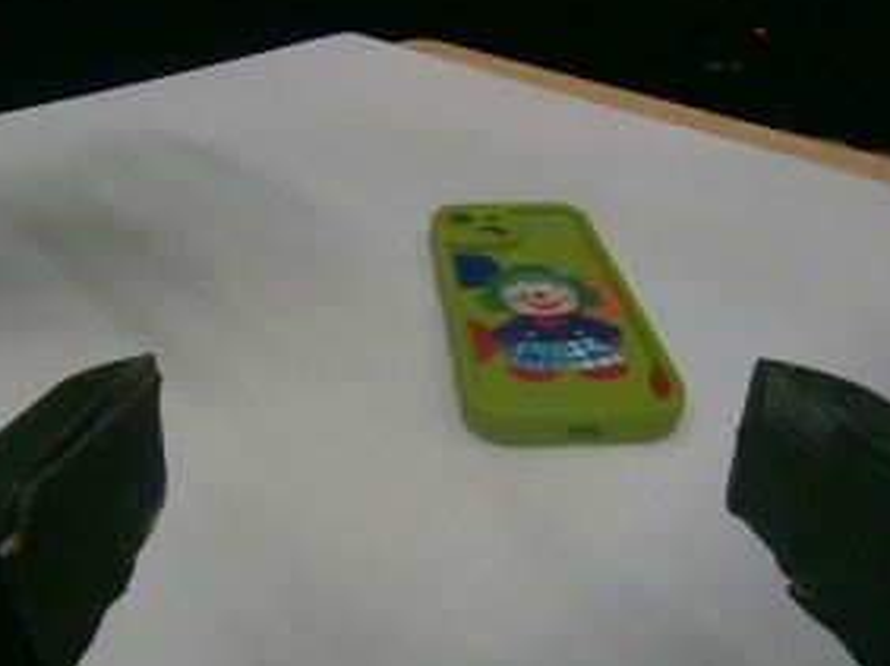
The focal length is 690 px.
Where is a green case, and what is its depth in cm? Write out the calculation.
Pixel: (563, 364)
Opposite edges: (448, 333), (642, 314)
Apparent span = sqrt((642 - 448)^2 + (333 - 314)^2) = 195 px
True span: about 7.6 cm
Distance from the camera = focal length * true span / apparent span = 690 * 7.6 / 195 = 26.9 cm
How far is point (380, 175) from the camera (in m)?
0.398
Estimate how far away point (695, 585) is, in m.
0.187
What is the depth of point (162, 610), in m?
0.185
